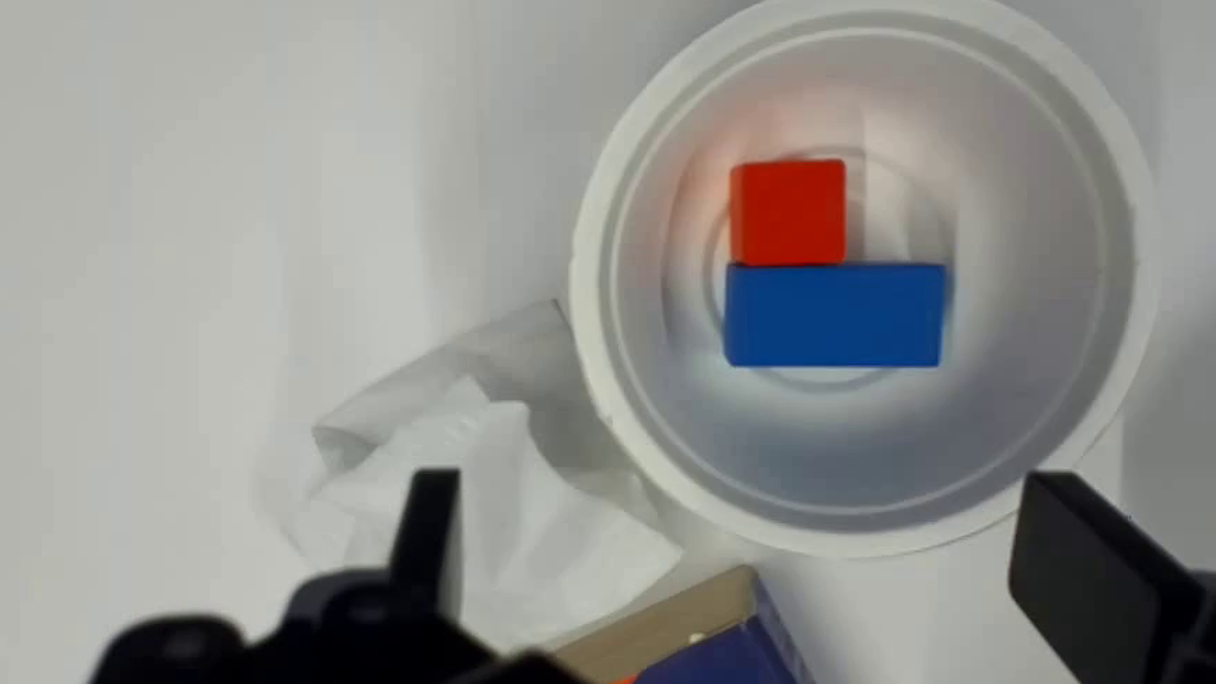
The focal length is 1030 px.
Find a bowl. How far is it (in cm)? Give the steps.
Pixel: (1038, 291)
Edge pixels: (567, 290), (1144, 245)
Size in the image = √((1144 - 567)² + (290 - 245)²) = 579 px
Real size ≈ 15.3 cm
Distance = focal length × real size / size in the image = 1030 × 15.3 / 579 = 27.2 cm
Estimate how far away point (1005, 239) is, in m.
0.305
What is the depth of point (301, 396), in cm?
36.1
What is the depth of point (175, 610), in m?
0.391
